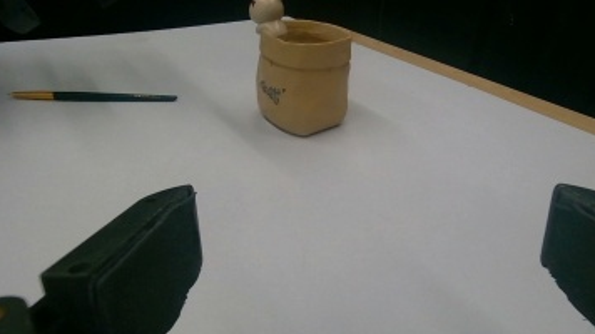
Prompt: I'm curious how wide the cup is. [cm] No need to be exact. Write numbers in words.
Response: Seven centimetres

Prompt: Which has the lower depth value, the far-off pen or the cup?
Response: The cup

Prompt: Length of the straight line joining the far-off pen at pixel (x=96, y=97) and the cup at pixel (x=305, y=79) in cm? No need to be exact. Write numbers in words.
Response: Twenty-one centimetres

